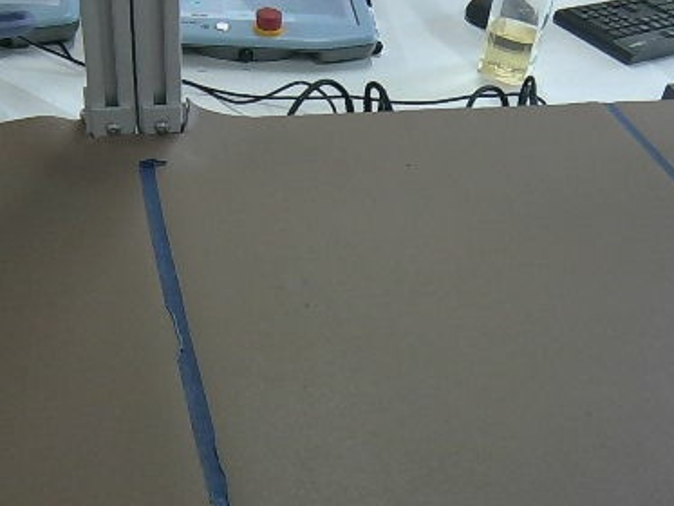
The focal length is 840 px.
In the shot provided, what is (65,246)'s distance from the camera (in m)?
0.511

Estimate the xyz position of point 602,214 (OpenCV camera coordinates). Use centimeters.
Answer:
(19.2, -2.8, 60.3)

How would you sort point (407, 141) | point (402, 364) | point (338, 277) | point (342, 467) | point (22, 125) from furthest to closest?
point (407, 141) > point (22, 125) > point (338, 277) > point (402, 364) > point (342, 467)

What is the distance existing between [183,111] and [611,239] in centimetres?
31.4

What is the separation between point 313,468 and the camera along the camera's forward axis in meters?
0.401

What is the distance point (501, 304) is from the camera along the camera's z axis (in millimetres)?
511

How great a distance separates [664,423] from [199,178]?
335 mm

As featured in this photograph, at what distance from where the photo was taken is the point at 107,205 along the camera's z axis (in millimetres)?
546

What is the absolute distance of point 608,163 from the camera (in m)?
0.660

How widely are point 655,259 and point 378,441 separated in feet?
0.862

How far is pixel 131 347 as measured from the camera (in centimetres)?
45.1

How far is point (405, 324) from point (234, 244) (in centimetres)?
12.1

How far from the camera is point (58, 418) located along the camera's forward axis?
409 mm

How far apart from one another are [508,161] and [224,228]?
0.768ft

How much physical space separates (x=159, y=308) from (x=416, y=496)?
0.183 m

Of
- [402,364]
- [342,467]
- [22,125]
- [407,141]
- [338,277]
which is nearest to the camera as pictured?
[342,467]

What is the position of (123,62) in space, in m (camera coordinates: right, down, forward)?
(-0.139, -0.124, 0.566)

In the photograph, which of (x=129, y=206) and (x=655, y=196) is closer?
(x=129, y=206)

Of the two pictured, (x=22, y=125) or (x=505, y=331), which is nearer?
(x=505, y=331)

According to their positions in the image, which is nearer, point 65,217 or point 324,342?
point 324,342

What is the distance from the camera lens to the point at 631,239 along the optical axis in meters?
0.582

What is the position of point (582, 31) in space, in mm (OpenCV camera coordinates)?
(319, -287, 1099)

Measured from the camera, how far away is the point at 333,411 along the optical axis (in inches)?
16.96
